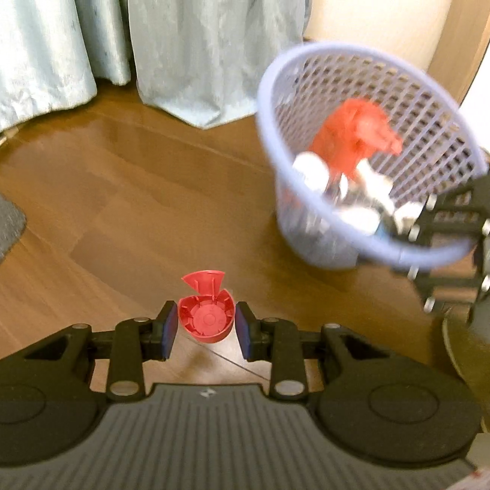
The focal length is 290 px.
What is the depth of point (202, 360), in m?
0.28
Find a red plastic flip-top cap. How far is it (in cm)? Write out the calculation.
Pixel: (205, 313)
Endpoints: (206, 270), (206, 342)
Apparent span = 342 − 270 = 72 px
Actual span ≈ 4.1 cm
Depth = focal length × actual span ÷ apparent span = 290 × 4.1 ÷ 72 = 16.5 cm
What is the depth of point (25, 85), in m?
0.38
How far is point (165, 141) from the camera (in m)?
0.44
